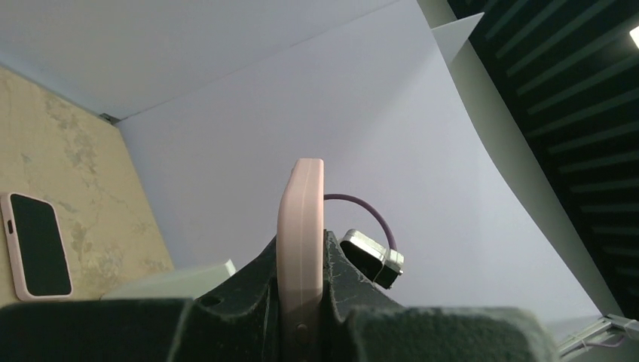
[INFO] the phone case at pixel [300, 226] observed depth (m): 0.089
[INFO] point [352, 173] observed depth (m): 0.884
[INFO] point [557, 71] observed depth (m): 2.042
